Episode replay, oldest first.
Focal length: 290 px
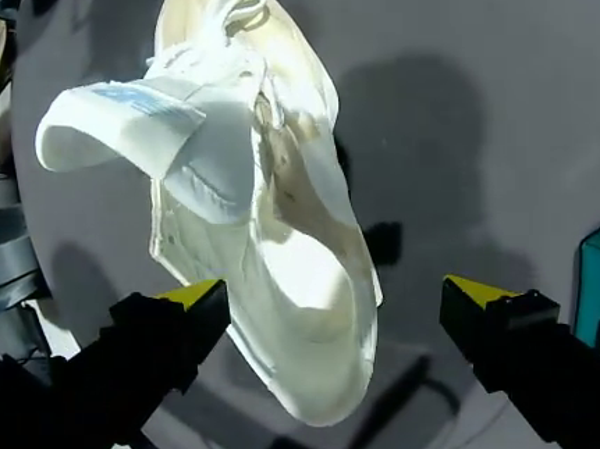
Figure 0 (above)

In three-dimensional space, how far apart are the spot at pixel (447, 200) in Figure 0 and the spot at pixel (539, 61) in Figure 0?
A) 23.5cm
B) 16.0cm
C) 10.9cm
B
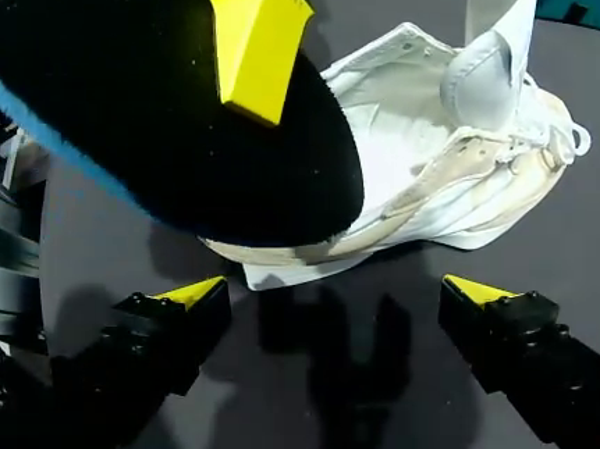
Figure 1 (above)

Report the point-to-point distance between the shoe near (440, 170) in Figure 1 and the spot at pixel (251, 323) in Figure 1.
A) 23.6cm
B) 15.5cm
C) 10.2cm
B
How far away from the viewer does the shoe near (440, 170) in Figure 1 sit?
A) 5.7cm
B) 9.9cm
B
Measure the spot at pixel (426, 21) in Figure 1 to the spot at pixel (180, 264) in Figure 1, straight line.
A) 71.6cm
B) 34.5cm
B
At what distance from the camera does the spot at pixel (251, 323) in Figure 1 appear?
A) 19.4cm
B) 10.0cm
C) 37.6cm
A
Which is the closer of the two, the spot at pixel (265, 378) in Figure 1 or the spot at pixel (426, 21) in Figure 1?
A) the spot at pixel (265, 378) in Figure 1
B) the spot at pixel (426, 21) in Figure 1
A
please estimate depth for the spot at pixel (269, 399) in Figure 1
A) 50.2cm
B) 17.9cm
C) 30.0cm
B
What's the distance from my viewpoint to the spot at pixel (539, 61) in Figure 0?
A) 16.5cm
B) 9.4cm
A
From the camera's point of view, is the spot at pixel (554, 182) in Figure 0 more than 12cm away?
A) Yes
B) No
A
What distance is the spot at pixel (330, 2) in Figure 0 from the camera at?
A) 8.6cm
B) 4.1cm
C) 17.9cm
C
